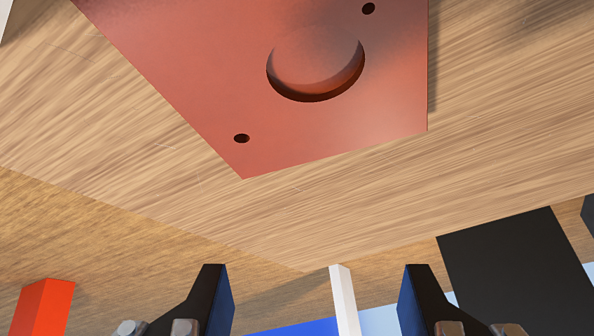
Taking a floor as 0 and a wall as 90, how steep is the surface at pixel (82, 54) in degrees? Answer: 0 deg
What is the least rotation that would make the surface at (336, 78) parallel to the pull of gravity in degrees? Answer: 90 deg
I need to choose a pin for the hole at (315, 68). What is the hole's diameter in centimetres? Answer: 4 cm
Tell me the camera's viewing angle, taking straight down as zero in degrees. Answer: 58 deg
